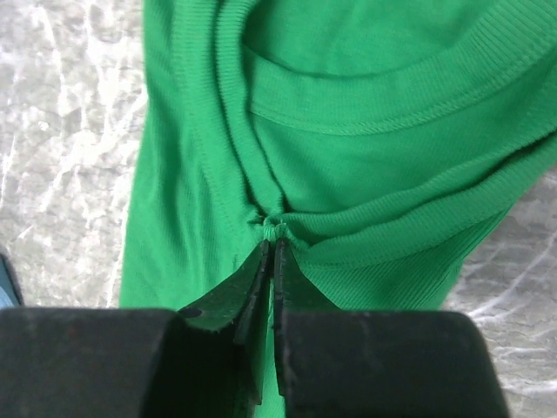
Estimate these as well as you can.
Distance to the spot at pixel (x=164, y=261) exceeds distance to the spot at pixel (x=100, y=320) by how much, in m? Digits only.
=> 0.173
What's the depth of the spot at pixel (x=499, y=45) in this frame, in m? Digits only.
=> 0.117
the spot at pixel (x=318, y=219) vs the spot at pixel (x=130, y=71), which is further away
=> spot at pixel (x=130, y=71)
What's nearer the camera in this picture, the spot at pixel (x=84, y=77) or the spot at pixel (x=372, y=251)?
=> spot at pixel (x=372, y=251)
